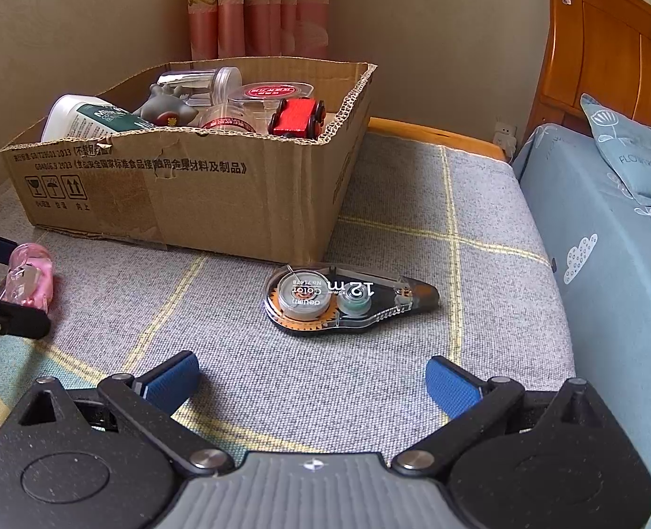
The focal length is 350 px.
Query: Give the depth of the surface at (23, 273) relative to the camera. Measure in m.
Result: 0.15 metres
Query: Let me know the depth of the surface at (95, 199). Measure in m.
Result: 0.18 metres
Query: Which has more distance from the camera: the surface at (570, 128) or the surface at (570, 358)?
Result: the surface at (570, 128)
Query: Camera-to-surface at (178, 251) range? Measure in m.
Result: 0.20 metres
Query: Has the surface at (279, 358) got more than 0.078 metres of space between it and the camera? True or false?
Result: true
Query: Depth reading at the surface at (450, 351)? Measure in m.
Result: 0.16 metres
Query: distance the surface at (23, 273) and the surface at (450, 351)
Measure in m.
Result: 0.25 metres
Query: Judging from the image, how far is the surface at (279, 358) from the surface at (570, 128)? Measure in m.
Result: 1.20 metres
